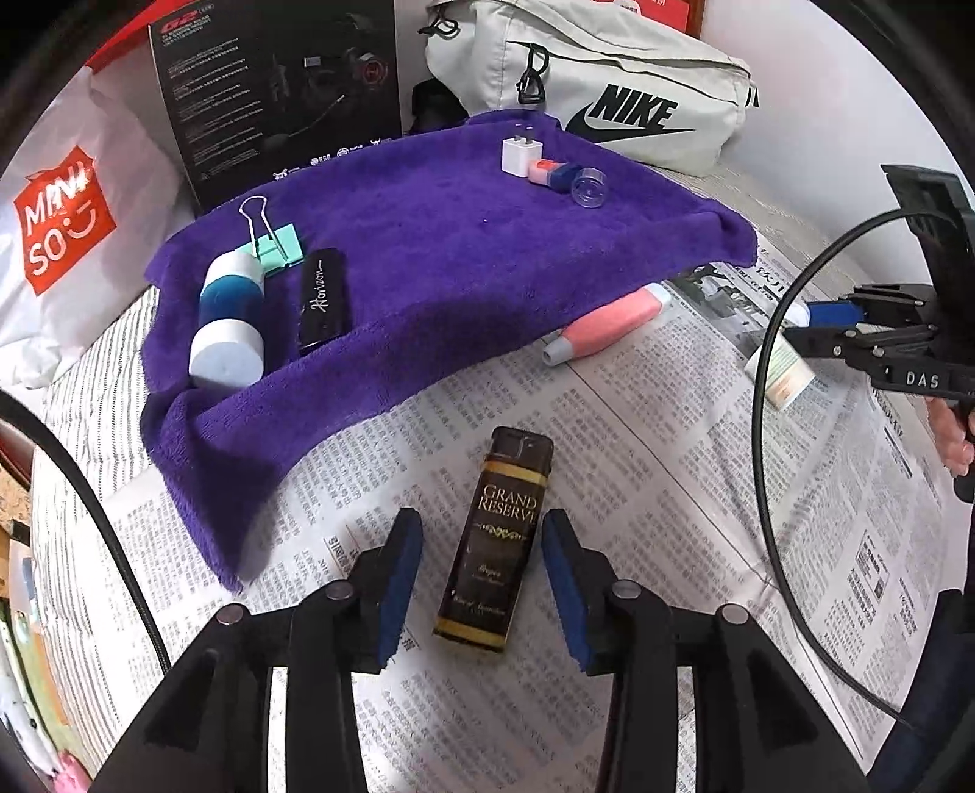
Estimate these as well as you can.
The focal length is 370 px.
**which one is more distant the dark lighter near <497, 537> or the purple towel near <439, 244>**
Probably the purple towel.

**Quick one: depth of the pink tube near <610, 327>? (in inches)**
It's about 6.2 inches away.

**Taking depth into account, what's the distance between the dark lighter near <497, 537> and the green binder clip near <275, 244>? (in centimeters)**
Roughly 20.7 centimeters.

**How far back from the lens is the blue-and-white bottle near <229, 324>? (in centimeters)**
Somewhere near 12.6 centimeters.

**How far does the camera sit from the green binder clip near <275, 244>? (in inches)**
Roughly 7.2 inches.

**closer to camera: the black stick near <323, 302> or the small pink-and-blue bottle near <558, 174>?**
The black stick.

